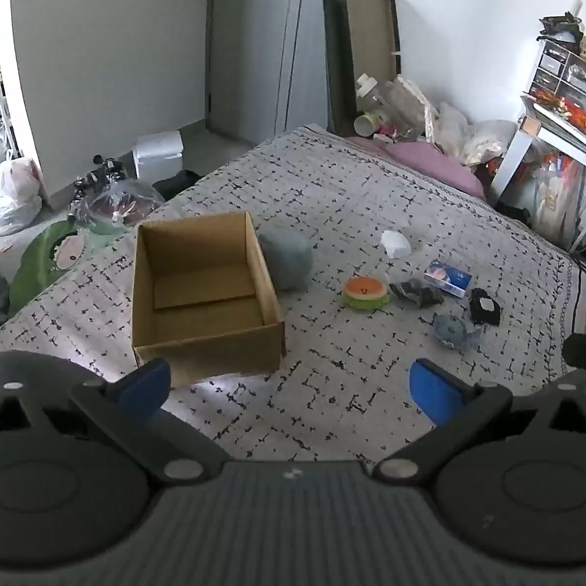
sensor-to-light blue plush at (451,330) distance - 0.452 meters
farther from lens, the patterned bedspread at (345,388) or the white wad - the white wad
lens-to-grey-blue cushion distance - 0.475 meters
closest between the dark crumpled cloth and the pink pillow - the dark crumpled cloth
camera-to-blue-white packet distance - 0.508 meters
